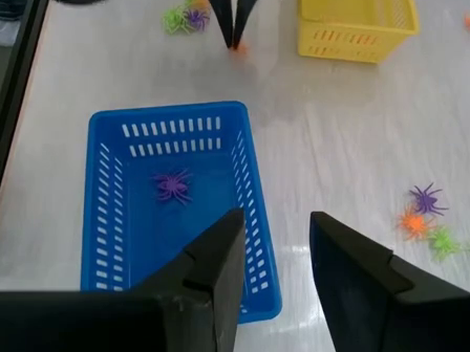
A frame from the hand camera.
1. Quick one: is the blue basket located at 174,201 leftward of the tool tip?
yes
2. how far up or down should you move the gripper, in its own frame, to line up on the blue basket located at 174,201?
6.9 centimetres down
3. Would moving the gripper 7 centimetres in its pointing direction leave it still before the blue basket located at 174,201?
yes
